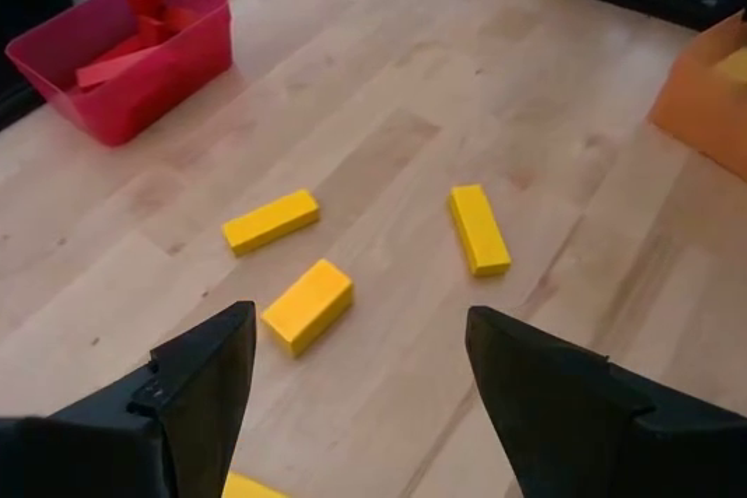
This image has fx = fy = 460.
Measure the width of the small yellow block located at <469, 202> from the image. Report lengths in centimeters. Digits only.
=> 2.7
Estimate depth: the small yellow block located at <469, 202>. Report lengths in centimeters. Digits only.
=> 35.3
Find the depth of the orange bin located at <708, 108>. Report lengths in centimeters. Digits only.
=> 36.1
